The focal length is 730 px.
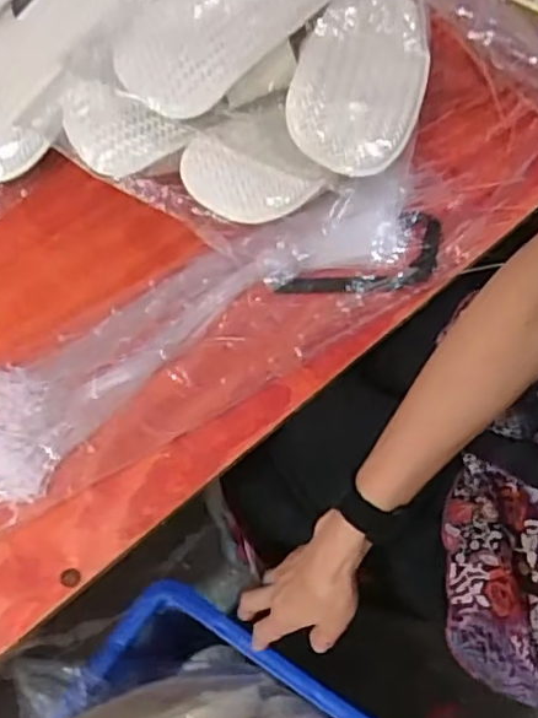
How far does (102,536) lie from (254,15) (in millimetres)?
460

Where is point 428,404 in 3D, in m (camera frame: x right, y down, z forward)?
(0.100, 0.030, 0.446)

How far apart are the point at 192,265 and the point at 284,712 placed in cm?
41.9

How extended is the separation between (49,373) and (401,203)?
1.126 feet

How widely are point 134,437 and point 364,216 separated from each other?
11.08 inches

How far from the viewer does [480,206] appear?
0.701m

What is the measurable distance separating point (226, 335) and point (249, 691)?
12.93 inches

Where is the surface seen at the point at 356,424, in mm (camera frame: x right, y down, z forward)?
(82, 63, 661)

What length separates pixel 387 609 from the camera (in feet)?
2.877

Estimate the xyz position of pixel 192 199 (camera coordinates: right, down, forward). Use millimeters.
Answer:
(-60, -125, 641)

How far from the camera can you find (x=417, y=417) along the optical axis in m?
0.452

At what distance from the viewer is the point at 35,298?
689 millimetres

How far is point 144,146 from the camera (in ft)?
2.185

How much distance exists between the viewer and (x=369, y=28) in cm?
69.3

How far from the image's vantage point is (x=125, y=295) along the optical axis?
677 mm

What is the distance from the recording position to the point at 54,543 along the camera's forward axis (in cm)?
58.4

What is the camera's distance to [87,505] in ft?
1.949
